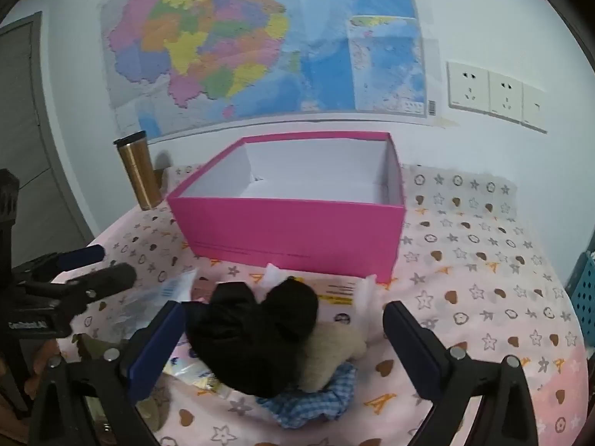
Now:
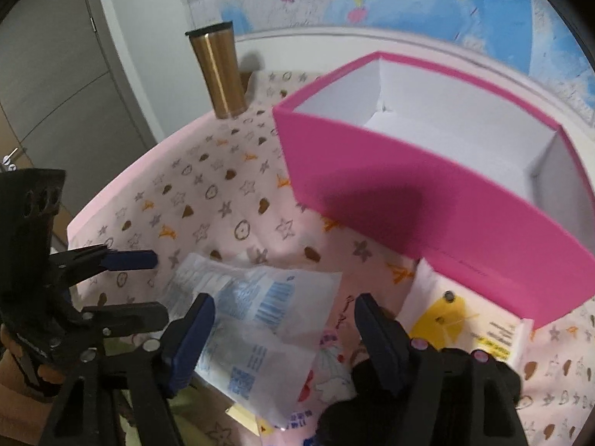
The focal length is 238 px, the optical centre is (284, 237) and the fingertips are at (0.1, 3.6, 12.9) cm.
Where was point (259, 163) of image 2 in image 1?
[171, 236]
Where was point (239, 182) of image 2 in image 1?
[158, 250]
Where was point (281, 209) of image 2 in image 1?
[185, 260]
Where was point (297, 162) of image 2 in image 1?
[189, 230]
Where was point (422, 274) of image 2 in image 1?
[269, 272]
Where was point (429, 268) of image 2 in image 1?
[274, 267]
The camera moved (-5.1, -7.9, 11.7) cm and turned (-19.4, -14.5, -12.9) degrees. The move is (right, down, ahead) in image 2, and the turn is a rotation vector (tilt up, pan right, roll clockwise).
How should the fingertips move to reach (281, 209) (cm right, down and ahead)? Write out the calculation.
Same point in image 1: (185, 260)
Lens distortion: small
Corrected for the turn = (185, 260) rotated by (19.4, 14.5, 12.9) degrees = (254, 164)
Disparity in y = 164 - 209 = -45 px
Pixels from centre = 164 - 237 = -73 px
Depth = (focal length * move down - pixels from centre * move ahead) / disparity = (238 * (-7.9) - (-73) * 11.7) / (-45) = (-1880.2 - (-854.1)) / (-45) = -1026.1 / (-45) = 22.8 cm
Right of the camera = (x - centre x) * depth / focal length = (281 - 284) * 22.8 / 238 = -0.3 cm
Down from the camera = (y - centre y) * depth / focal length = (209 - 237) * 22.8 / 238 = -2.7 cm
From the fingertips = (right, down, depth) - fingertips = (-0.3, -2.7, 22.8) - (0.1, 3.6, 12.9) = (-0.4, -6.3, 9.9) cm
Between the fingers? no
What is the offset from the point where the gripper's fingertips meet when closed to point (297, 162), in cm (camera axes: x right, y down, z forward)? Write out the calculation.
Same point in image 1: (189, 230)
Lens distortion: too large to triangulate
Estimated depth ≈ 18.8 cm
Right of the camera ≈ 1.1 cm
Down from the camera ≈ -6.1 cm
From the fingertips = (right, down, depth) - fingertips = (1.1, -6.1, 18.8) - (0.1, 3.6, 12.9) = (1.0, -9.7, 5.9) cm
Between the fingers? no
